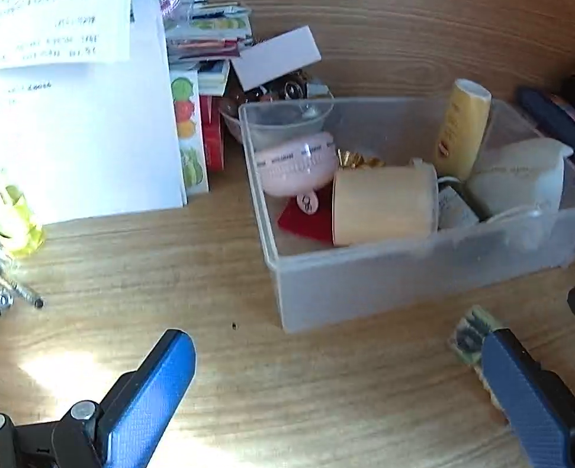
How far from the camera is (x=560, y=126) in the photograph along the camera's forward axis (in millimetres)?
333

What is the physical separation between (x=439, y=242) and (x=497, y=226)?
0.041 m

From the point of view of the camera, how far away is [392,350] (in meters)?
0.209

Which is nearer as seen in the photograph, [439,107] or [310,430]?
[310,430]

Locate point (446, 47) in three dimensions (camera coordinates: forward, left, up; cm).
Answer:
(35.3, -17.6, 21.7)

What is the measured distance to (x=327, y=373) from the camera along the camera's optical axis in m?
0.199

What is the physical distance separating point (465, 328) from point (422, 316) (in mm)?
38

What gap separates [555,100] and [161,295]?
0.489m

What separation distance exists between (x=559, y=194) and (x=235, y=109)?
274 millimetres

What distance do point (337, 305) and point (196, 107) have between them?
171 mm

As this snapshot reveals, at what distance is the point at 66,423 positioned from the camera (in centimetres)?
6.6

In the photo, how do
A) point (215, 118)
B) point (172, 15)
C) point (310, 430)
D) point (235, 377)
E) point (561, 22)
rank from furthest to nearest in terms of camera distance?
point (561, 22) → point (215, 118) → point (172, 15) → point (235, 377) → point (310, 430)

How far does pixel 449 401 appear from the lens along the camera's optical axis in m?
0.182

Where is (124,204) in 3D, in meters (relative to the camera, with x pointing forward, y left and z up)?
(0.285, 0.139, 0.024)

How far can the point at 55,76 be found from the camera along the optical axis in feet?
0.648

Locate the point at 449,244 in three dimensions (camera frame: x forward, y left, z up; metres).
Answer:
(0.178, -0.084, -0.006)

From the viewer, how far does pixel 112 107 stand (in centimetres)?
22.5

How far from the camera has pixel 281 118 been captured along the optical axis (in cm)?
28.4

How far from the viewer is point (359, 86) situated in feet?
1.244

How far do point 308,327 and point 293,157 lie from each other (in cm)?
11.0

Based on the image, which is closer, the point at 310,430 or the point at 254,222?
the point at 310,430

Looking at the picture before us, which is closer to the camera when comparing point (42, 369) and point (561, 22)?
point (42, 369)

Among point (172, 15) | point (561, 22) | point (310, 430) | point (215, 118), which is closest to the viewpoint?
point (310, 430)
